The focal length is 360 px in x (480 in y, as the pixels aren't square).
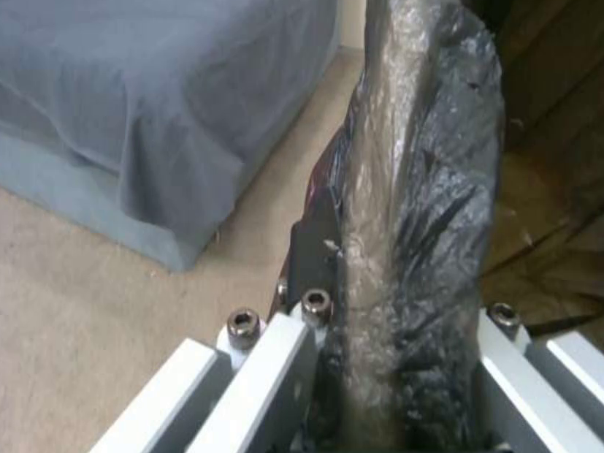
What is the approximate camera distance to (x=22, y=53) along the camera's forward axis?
1.551 ft

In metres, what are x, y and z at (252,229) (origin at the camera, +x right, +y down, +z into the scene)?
(-0.092, 0.004, 0.678)

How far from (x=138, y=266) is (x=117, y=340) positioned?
11.7 cm

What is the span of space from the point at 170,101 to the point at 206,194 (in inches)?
4.11

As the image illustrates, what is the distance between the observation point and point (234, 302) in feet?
1.935

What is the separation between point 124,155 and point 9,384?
32.0 cm

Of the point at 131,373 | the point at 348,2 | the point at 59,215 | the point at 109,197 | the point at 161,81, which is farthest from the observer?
the point at 348,2

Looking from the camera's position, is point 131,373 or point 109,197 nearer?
point 131,373

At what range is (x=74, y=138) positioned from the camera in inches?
18.94

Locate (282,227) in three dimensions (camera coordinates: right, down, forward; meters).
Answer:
(-0.035, 0.001, 0.680)

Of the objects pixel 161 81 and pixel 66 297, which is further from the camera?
pixel 66 297

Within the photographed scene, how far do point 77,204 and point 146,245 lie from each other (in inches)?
6.24

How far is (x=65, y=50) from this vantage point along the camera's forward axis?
45.3 centimetres

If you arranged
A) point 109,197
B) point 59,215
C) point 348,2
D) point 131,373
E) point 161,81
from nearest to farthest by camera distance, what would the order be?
point 161,81 < point 131,373 < point 109,197 < point 59,215 < point 348,2

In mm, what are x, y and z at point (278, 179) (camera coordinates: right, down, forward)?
(-47, -75, 761)

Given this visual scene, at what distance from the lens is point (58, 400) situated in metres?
0.502

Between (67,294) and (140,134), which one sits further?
(67,294)

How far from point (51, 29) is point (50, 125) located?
3.94 inches

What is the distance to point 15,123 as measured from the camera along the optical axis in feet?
1.858

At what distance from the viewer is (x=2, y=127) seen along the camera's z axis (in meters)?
0.610

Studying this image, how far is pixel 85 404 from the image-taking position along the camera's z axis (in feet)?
1.632

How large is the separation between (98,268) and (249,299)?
0.286 meters

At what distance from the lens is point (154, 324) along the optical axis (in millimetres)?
570
